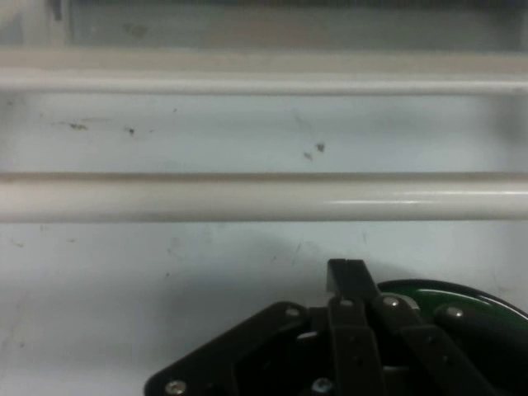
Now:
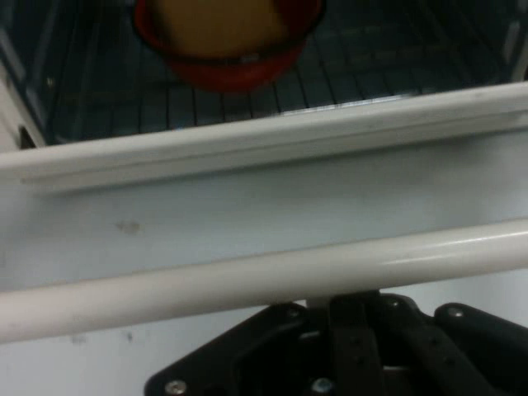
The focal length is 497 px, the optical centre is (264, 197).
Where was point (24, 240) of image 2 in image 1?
[24, 32]
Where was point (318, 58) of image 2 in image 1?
out of view
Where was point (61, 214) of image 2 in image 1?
[64, 11]
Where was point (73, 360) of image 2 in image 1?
[72, 147]
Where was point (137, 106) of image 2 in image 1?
out of view
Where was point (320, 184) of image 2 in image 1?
[339, 21]
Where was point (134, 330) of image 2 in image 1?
[136, 130]
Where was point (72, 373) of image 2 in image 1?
[70, 159]
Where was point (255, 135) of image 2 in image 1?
out of view
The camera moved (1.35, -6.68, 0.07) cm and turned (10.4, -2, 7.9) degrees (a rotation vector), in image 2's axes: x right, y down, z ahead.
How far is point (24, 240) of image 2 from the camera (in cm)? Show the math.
In image 1: (24, 32)
Lens distortion: small
With the camera's turn undone = (24, 32) rotated by (-10.4, 2, -7.9) degrees = (40, 160)
Disparity in y = 160 − 240 = -80 px
Pixels from centre = 160 − 197 = -37 px
Depth = (focal length × move down − pixels from centre × move ahead) / disparity = (497 × (-6.68) − (-37) × 0.07) / (-80) = (-3319.96 − (-2.59)) / (-80) = -3317.37 / (-80) = 41.5 cm
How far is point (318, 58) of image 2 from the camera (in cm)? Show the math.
In image 1: out of view, so can't triangulate
Depth ≈ 53.2 cm
